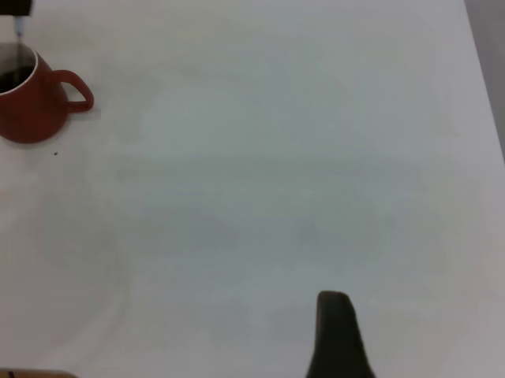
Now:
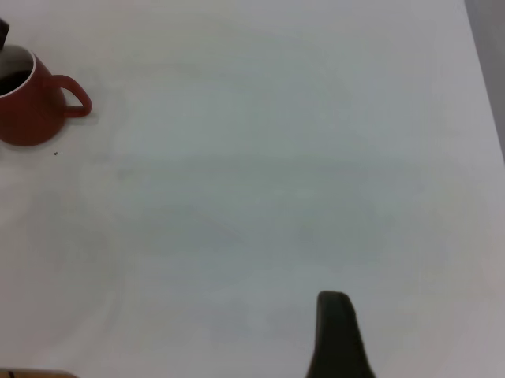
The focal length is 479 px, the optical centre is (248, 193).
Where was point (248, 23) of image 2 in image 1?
[251, 20]
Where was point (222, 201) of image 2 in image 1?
[223, 200]
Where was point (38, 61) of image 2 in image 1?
[40, 57]
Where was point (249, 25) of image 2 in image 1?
[253, 22]
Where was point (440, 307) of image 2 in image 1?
[441, 308]
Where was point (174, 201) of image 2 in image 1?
[176, 199]
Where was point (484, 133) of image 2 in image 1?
[487, 134]
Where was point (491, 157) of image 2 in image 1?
[494, 157]
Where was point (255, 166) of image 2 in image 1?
[257, 165]
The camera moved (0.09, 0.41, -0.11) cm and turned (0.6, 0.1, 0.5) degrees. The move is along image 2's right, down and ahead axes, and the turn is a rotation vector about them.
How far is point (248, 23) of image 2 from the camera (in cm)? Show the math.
In image 1: (251, 20)
Lens distortion: small
With the camera's turn undone = (251, 20) rotated by (-0.6, -0.1, -0.5) degrees = (249, 26)
Shift in y = 26 - 23 = 3 px, too small to triangulate
Estimated depth ~ 67.7 cm
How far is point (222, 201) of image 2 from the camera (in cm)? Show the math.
In image 1: (223, 200)
Lens distortion: small
With the camera's turn undone = (223, 200) rotated by (-0.6, -0.1, -0.5) degrees = (222, 205)
Shift in y = 205 - 201 = 4 px, too small to triangulate
Estimated depth ~ 53.6 cm
